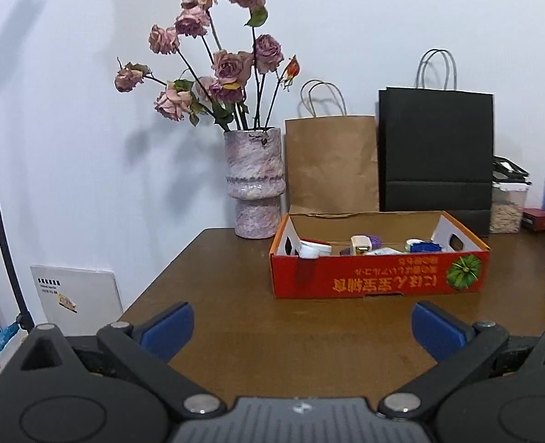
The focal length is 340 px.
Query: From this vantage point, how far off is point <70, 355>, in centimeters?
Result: 7.4
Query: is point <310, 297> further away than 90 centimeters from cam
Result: No
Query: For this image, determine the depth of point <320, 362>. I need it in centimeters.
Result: 35.4
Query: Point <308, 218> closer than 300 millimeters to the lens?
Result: No
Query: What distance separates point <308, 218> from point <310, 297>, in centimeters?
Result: 23.3
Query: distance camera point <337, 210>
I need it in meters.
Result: 0.755
